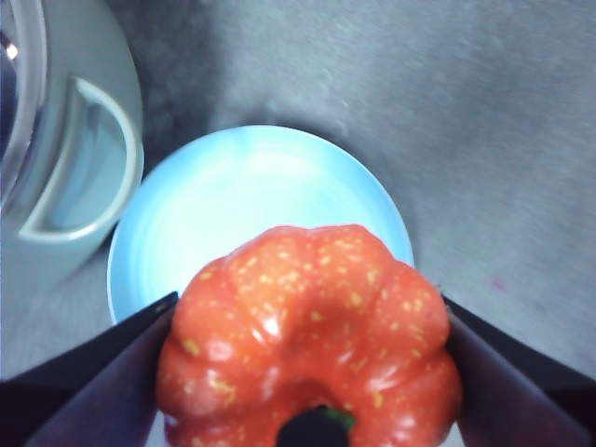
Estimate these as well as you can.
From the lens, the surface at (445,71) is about 31.1 cm away.
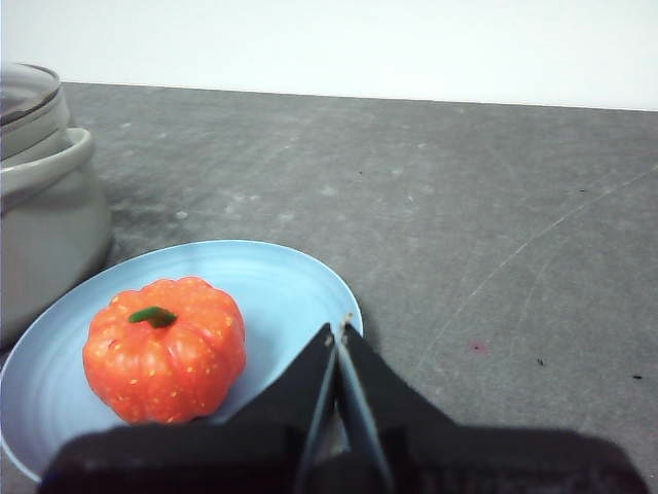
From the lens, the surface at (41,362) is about 27.3 cm away.
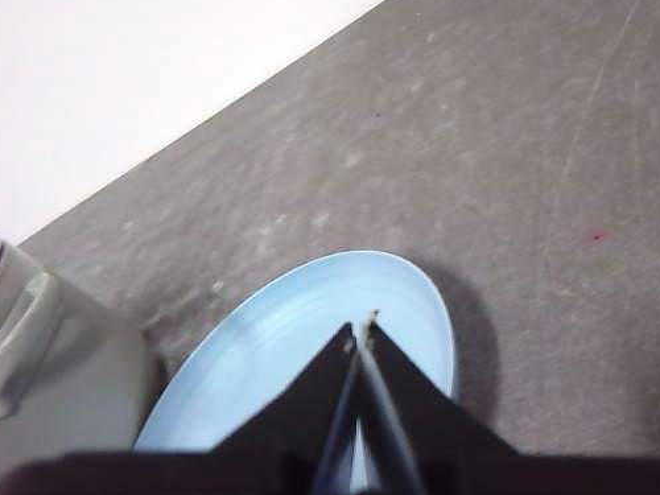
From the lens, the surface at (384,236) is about 37.3 cm away.
